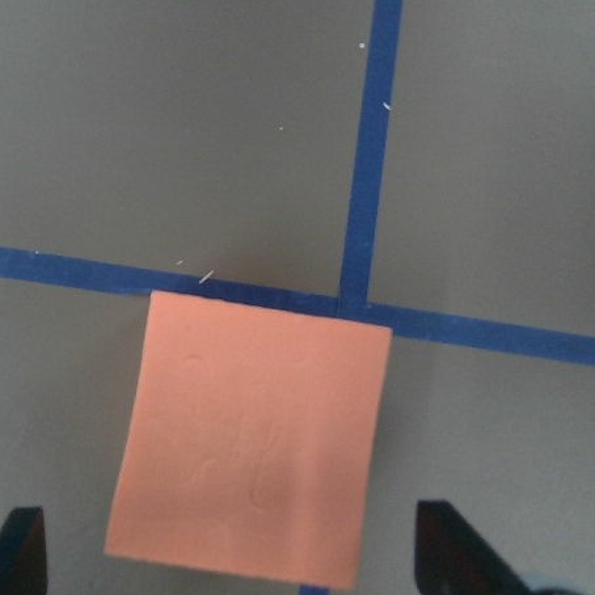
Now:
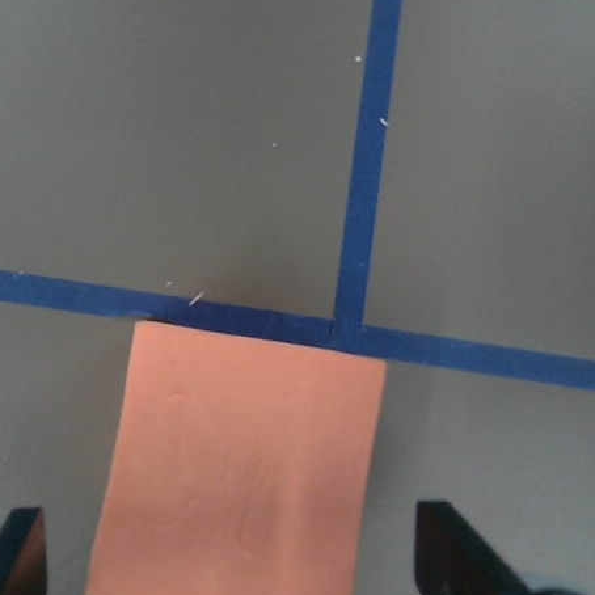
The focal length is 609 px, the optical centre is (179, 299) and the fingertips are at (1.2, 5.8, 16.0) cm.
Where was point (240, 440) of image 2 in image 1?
[253, 402]
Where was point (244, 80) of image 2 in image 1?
[250, 69]
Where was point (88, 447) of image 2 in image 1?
[103, 419]
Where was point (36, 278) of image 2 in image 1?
[51, 257]
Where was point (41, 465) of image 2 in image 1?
[58, 437]
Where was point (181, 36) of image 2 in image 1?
[187, 29]
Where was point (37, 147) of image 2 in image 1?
[50, 133]
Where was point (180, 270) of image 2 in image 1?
[190, 249]
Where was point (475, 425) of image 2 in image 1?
[476, 398]
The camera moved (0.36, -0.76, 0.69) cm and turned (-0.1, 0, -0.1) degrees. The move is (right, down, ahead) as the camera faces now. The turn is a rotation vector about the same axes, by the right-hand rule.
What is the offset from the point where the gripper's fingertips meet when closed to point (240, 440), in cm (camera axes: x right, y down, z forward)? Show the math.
Same point in image 1: (253, 402)
Lens distortion: small
Corrected for the turn = (253, 402) rotated by (0.1, 0, 0.1) degrees = (253, 401)
Parallax in y = 401 - 440 = -39 px
Pixels from centre = 401 - 299 = 102 px
Depth = (focal length × move down - pixels from centre × move ahead) / parallax = (609 × (-0.76) - 102 × 0.69) / (-39) = (-462.84 - 70.38) / (-39) = -533.22 / (-39) = 13.7 cm
Right of the camera = (x - centre x) × depth / focal length = (240 - 179) × 13.7 / 609 = 1.4 cm
Down from the camera = (y - centre y) × depth / focal length = (440 - 299) × 13.7 / 609 = 3.2 cm
Offset = (right, down, depth) - fingertips = (1.4, 3.2, 13.7) - (1.2, 5.8, 16.0) = (0.2, -2.6, -2.3) cm
Is that point where the fingertips would close? no
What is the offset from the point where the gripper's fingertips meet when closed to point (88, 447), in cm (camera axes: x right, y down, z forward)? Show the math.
Same point in image 1: (103, 419)
Lens distortion: small
Corrected for the turn = (103, 419) rotated by (0.1, 0, 0.1) degrees = (103, 418)
Parallax in y = 418 - 447 = -29 px
Pixels from centre = 418 - 299 = 119 px
Depth = (focal length × move down - pixels from centre × move ahead) / parallax = (609 × (-0.76) - 119 × 0.69) / (-29) = (-462.84 - 82.11) / (-29) = -544.95 / (-29) = 18.8 cm
Right of the camera = (x - centre x) × depth / focal length = (88 - 179) × 18.8 / 609 = -2.8 cm
Down from the camera = (y - centre y) × depth / focal length = (447 - 299) × 18.8 / 609 = 4.6 cm
Offset = (right, down, depth) - fingertips = (-2.8, 4.6, 18.8) - (1.2, 5.8, 16.0) = (-4.0, -1.2, 2.8) cm
Is that point where the fingertips would close? no
